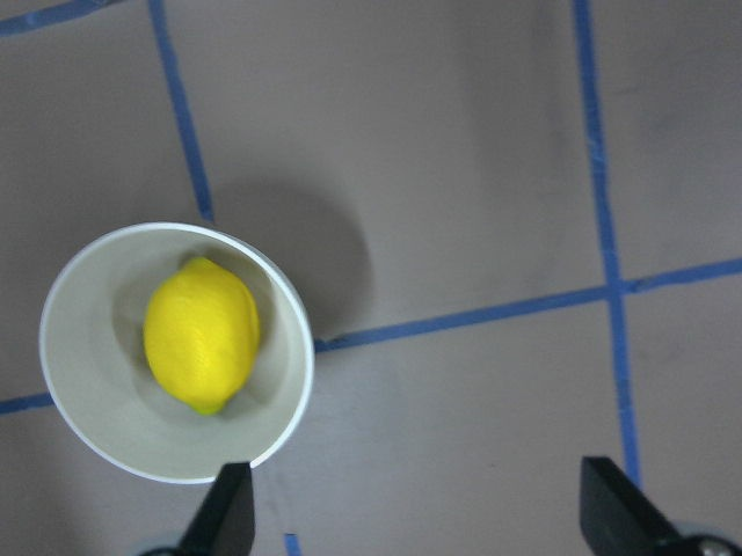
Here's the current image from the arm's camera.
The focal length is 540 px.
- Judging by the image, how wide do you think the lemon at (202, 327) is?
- 7.4 centimetres.
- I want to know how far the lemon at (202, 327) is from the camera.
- 30.8 centimetres.
